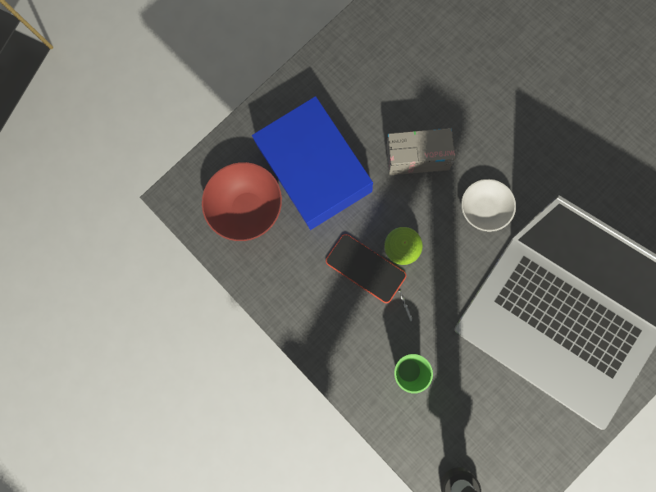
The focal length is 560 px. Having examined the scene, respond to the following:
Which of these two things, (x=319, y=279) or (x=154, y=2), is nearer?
(x=319, y=279)

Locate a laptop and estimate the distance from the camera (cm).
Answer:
(569, 310), 109.4 cm

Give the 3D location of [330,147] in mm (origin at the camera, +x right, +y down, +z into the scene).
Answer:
(6, -198, 1114)

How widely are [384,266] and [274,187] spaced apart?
0.279m

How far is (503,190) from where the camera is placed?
1132 millimetres

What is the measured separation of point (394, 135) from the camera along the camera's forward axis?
3.640 ft

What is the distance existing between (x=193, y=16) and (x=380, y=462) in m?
1.717

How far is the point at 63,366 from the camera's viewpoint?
6.215 feet

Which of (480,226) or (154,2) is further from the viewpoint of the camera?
(154,2)

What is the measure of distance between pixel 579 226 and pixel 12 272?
6.053 ft

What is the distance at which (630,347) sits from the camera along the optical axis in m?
1.076

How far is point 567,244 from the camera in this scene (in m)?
1.024

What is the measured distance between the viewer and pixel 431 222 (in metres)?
1.152

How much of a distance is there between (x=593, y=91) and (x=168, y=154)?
1.400m

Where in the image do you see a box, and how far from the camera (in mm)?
(420, 152), 1101 mm

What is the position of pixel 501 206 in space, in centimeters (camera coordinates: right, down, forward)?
(35.6, -8.2, 114.3)

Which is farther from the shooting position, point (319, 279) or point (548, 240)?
point (319, 279)

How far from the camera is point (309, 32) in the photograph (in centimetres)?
204.5

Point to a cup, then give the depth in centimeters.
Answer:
(413, 373), 110.0 centimeters

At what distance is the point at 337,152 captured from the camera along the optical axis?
43.77 inches
